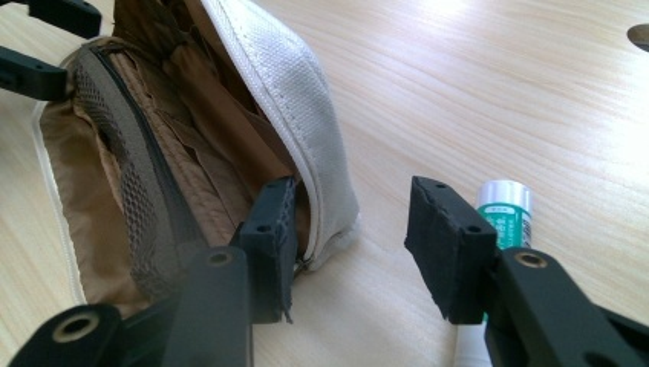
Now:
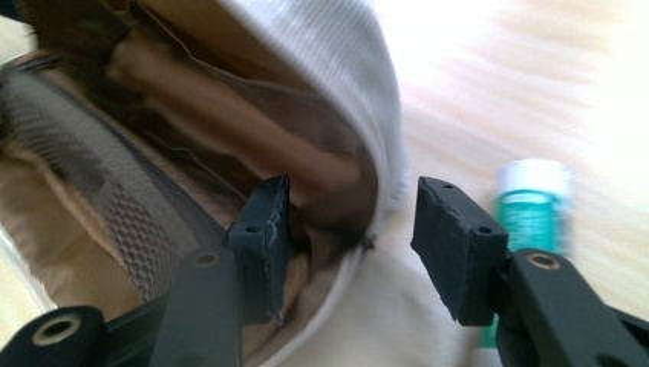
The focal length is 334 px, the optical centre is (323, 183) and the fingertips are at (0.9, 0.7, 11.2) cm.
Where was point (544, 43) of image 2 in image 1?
[519, 86]
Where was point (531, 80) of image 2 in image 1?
[508, 116]
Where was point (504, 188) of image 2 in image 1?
[481, 202]
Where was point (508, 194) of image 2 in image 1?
[485, 207]
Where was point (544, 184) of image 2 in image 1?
[511, 200]
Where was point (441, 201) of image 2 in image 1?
[433, 200]
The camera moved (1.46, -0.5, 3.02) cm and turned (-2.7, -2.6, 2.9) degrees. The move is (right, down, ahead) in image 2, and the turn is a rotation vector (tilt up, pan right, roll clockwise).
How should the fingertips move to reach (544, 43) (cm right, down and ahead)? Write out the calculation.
In image 1: (519, 86)
Lens distortion: small
With the camera's turn undone = (519, 86) rotated by (2.7, 2.6, -2.9) degrees = (537, 55)
Parallax in y = 55 − 43 = 12 px
Pixels from centre = 55 − 183 = -128 px
Depth = (focal length × move down − pixels from centre × move ahead) ÷ parallax = (334 × (-0.5) − (-128) × 3.02) ÷ 12 = (-167 − (-386.56)) ÷ 12 = 219.56 ÷ 12 = 18.3 cm
Right of the camera = (x − centre x) × depth ÷ focal length = (544 − 323) × 18.3 ÷ 334 = 12.1 cm
Down from the camera = (y − centre y) × depth ÷ focal length = (43 − 183) × 18.3 ÷ 334 = -7.7 cm
Offset = (right, down, depth) − fingertips = (12.1, -7.7, 18.3) − (0.9, 0.7, 11.2) = (11.2, -8.4, 7.1) cm
Between the fingers? no
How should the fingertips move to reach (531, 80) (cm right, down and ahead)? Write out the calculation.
In image 1: (508, 116)
Lens distortion: small
With the camera's turn undone = (508, 116) rotated by (2.7, 2.6, -2.9) degrees = (526, 87)
Parallax in y = 87 − 80 = 7 px, too small to triangulate
Depth ≈ 17.8 cm
Right of the camera = (x − centre x) × depth ÷ focal length = (531 − 323) × 17.8 ÷ 334 = 11.1 cm
Down from the camera = (y − centre y) × depth ÷ focal length = (80 − 183) × 17.8 ÷ 334 = -5.5 cm
Offset = (right, down, depth) − fingertips = (11.1, -5.5, 17.8) − (0.9, 0.7, 11.2) = (10.2, -6.2, 6.6) cm
Between the fingers? no
